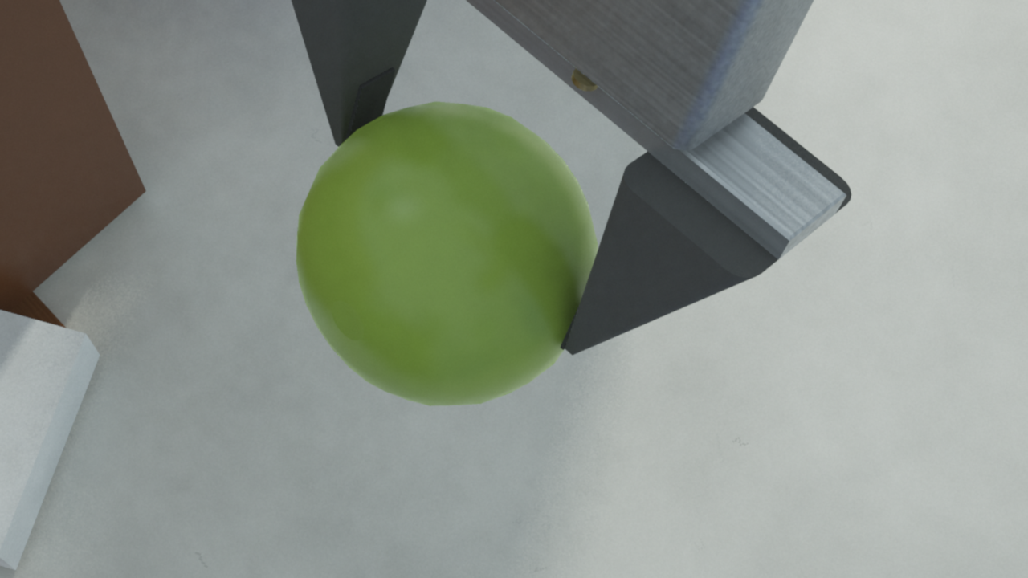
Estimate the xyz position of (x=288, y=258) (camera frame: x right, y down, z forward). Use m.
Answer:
(-0.074, -0.010, 0.562)

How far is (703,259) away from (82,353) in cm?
29.5

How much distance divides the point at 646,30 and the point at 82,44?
0.36 metres

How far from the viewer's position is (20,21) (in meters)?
0.45

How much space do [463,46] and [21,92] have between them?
0.17 metres

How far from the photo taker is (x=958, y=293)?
1.840 feet

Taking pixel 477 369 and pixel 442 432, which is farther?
pixel 442 432

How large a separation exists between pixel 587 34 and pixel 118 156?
11.23 inches

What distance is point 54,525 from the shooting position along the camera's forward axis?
529mm

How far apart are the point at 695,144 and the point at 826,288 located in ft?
0.94

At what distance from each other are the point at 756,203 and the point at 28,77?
0.25 metres

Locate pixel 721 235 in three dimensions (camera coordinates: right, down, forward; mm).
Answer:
(35, -9, 287)

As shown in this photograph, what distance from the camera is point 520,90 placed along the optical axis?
1.921ft

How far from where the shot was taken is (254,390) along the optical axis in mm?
545

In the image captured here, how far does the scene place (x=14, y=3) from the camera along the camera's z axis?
0.44m

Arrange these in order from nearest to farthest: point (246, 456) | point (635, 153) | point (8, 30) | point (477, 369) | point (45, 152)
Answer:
point (477, 369)
point (8, 30)
point (45, 152)
point (246, 456)
point (635, 153)

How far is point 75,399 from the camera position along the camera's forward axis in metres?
0.53

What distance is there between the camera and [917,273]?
56.3cm

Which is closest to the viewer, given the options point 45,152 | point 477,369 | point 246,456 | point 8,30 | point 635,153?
point 477,369

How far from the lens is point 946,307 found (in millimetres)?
559

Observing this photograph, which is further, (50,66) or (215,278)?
(215,278)

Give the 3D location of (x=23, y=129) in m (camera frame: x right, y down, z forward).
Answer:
(-0.139, -0.045, 0.483)

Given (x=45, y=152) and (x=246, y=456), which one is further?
(x=246, y=456)
